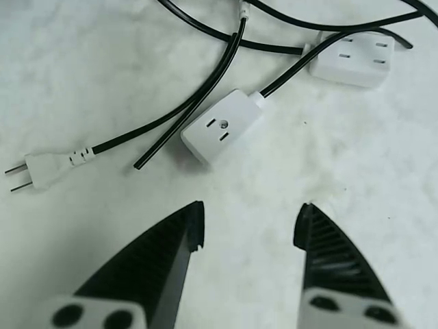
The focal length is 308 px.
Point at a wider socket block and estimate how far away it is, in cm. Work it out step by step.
Pixel: (356, 57)
Edges: (320, 51), (390, 63)
Size in the image = sqrt((390 - 320)**2 + (63 - 51)**2) = 71 px
Real size ~ 4.3 cm
Distance from the camera = focal length * real size / size in the image = 308 * 4.3 / 71 = 18.7 cm
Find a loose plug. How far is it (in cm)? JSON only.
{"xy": [44, 170], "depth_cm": 19.3}
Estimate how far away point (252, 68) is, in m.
0.216
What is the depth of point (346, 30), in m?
0.202
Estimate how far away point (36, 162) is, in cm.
19.2
